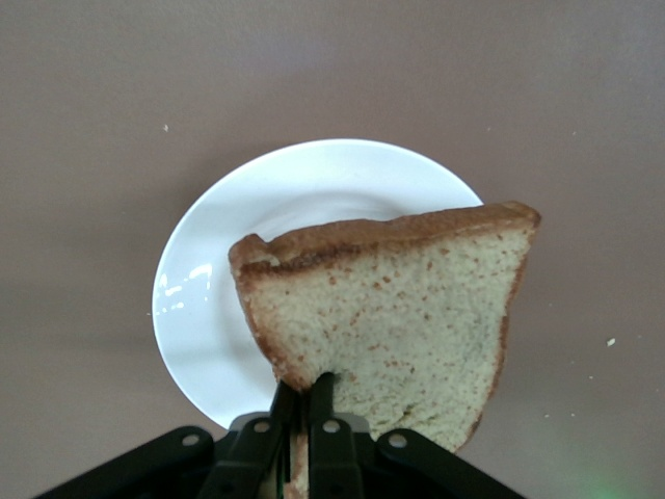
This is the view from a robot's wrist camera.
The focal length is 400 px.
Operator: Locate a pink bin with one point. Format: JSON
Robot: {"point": null}
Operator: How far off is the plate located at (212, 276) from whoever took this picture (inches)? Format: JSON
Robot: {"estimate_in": 9.7}
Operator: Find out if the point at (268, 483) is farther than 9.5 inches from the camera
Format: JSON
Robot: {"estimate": false}
